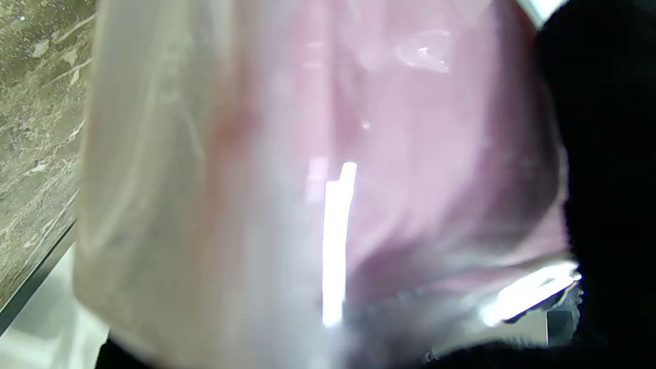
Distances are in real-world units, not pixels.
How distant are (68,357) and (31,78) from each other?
450 millimetres

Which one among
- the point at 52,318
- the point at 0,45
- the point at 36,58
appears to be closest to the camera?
the point at 0,45

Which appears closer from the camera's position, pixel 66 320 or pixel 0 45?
pixel 0 45

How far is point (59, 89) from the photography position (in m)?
0.244

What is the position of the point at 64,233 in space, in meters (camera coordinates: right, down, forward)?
(-0.401, 0.075, 0.481)

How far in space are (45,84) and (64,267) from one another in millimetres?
397

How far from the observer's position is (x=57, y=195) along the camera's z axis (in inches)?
13.74

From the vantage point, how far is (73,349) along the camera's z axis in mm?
470

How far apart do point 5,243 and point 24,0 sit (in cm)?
25.4

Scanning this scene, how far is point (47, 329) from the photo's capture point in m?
0.462

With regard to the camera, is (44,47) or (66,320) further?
(66,320)

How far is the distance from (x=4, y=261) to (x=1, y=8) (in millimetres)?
289

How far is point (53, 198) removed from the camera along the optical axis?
34.6 centimetres

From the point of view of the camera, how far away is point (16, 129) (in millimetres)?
224

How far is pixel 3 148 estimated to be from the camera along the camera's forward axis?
0.223 meters

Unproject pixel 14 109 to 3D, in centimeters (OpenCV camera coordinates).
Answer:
(-21.3, -5.1, 21.2)

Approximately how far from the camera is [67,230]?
48.2cm
